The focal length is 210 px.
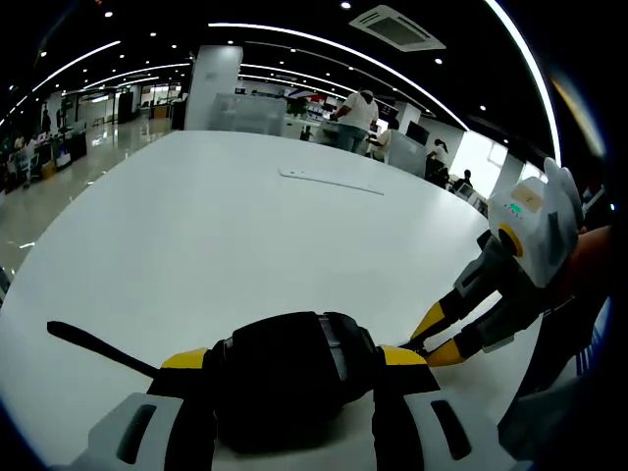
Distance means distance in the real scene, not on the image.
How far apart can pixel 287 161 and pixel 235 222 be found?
376 mm

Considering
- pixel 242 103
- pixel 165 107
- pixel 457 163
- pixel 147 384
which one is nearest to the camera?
pixel 147 384

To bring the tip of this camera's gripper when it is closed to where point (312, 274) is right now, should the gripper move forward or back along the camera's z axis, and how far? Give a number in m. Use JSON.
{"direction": "forward", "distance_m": 0.112}

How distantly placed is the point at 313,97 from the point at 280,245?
673.1cm

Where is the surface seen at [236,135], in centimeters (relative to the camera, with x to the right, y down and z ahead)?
(-28.6, -49.8, 78.0)

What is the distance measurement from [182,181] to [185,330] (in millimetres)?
307

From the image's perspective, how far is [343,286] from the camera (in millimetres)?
225

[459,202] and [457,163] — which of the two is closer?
[459,202]

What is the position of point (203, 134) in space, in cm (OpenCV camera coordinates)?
(-41.6, -48.4, 70.8)

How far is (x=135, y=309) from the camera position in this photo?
133 mm

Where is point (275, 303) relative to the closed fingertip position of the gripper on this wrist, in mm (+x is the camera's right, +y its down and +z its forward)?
(-28, -9, 69)

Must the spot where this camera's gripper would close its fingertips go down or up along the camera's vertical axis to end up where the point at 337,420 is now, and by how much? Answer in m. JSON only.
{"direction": "down", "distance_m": 0.064}

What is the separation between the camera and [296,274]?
22.2cm

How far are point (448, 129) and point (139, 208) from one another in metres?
7.381

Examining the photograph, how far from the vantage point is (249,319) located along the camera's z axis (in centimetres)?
16.5

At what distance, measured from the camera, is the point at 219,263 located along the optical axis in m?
0.204

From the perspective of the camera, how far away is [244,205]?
0.310 m

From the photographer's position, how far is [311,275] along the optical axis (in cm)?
22.6

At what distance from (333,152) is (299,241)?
0.799 metres

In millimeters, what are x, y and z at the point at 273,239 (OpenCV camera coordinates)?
(-37, -13, 259)

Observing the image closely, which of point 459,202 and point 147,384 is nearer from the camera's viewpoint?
point 147,384

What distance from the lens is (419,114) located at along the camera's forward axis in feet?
16.442

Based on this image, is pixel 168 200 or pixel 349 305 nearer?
pixel 349 305

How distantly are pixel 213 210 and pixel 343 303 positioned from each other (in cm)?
21.8

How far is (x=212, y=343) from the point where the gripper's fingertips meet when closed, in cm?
7.8

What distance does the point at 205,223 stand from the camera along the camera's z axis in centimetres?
25.1

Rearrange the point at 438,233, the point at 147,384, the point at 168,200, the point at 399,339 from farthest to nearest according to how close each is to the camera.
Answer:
the point at 438,233 > the point at 168,200 > the point at 399,339 > the point at 147,384
